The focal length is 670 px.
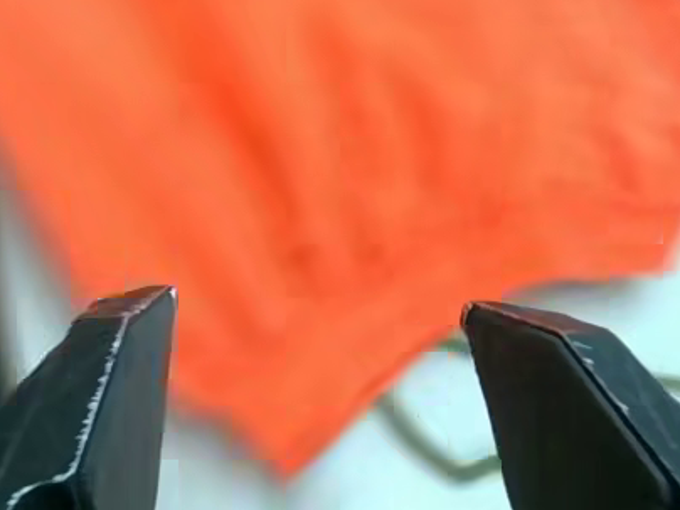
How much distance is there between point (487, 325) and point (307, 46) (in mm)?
143

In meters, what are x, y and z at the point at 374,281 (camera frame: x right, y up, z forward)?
(0.010, -0.008, 0.193)

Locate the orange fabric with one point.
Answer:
(303, 88)

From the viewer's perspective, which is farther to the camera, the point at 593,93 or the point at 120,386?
the point at 593,93

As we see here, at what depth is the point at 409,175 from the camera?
21.2cm

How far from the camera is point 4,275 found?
157 mm

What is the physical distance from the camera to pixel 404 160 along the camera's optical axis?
21.3 cm

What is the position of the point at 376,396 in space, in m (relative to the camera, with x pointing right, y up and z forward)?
(0.010, -0.039, 0.184)

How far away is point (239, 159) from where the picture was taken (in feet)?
0.609

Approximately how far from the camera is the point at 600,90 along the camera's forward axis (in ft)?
0.935

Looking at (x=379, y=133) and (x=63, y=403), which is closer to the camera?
(x=63, y=403)

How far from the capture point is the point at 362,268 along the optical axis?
0.629ft

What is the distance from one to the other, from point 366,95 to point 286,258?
0.067m

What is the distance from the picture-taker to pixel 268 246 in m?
0.179

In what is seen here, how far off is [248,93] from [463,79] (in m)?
0.088

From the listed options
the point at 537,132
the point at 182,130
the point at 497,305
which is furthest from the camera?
the point at 537,132

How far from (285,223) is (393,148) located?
50mm

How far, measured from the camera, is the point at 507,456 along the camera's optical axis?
92 mm
